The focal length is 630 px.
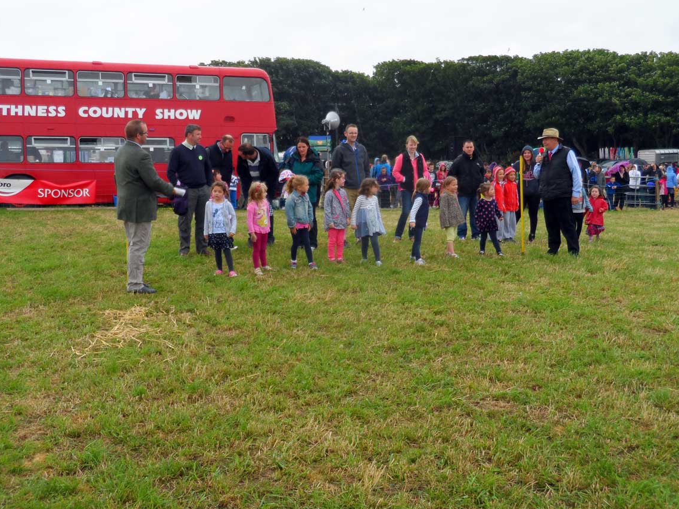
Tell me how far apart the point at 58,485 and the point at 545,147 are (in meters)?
8.69

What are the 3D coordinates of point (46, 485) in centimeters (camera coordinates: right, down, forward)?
(-152, 120, 329)

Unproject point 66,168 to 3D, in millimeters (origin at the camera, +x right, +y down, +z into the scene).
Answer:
(-8369, -2629, 19461)

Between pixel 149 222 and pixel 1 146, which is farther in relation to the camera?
pixel 1 146

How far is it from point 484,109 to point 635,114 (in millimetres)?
11101

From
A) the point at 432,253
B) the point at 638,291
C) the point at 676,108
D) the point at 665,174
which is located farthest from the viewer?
the point at 676,108

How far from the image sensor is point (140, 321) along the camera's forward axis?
20.8ft

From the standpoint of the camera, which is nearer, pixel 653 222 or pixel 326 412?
pixel 326 412

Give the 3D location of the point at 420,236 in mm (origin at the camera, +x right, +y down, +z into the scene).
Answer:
(1191, -262, 9218)

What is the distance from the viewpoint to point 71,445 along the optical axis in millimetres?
3769

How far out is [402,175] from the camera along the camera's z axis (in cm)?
1082

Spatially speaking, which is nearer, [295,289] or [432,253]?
[295,289]

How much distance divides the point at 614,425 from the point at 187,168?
730 centimetres

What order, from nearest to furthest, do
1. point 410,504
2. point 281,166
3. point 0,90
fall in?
point 410,504 < point 281,166 < point 0,90

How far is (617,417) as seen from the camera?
12.8ft

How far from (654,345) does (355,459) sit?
3.10 m

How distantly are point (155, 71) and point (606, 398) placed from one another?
18480 mm

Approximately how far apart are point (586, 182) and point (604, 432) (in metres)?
16.7

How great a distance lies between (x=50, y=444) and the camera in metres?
3.76

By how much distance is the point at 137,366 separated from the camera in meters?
5.09

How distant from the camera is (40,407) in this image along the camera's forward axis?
4291 millimetres

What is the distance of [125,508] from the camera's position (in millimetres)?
3095

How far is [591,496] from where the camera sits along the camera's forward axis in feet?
10.2
